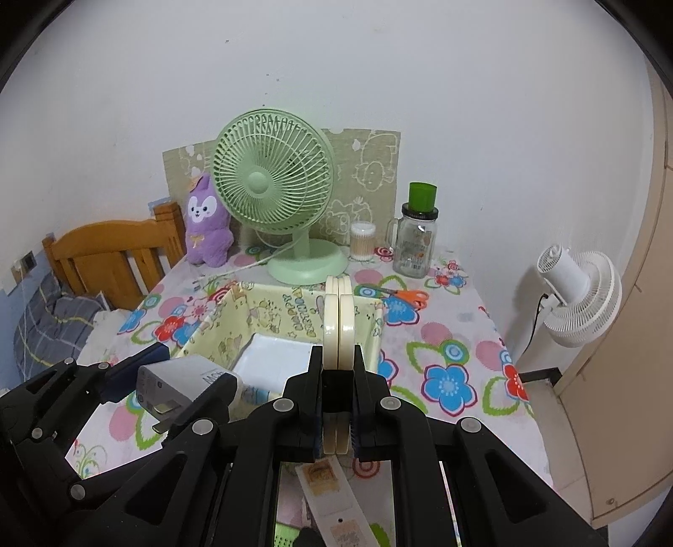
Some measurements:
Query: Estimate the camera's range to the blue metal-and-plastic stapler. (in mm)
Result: Not visible
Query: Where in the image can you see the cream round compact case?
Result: [337, 320]
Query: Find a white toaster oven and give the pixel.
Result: Not in this picture
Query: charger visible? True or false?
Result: True
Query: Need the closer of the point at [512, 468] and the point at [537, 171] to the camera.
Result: The point at [512, 468]
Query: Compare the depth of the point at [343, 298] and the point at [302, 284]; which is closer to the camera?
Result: The point at [343, 298]
